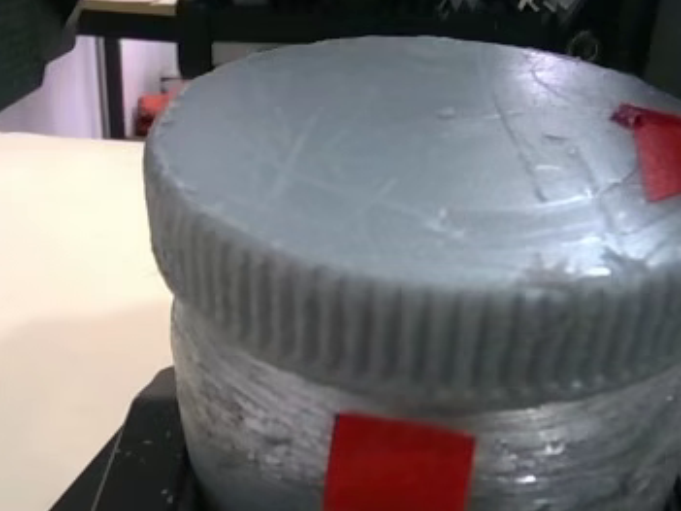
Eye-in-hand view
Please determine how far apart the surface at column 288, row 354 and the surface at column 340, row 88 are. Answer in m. 0.027 m
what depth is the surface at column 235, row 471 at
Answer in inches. 2.4 in
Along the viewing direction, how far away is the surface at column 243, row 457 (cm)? 6.0 cm
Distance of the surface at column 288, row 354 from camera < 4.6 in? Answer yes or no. Yes
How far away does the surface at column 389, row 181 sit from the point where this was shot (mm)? 58 mm
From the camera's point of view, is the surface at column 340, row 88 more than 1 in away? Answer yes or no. Yes
